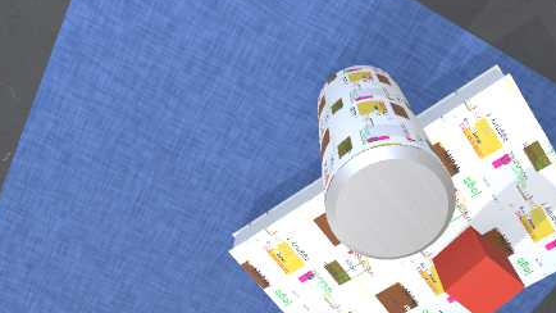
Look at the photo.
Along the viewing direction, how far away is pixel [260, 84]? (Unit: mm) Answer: around 333 mm
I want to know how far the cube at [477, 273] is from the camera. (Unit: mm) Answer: around 315 mm
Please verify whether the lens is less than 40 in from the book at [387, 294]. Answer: yes
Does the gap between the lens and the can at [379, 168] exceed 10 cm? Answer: yes
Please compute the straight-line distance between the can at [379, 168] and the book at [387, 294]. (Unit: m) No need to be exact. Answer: around 0.19 m
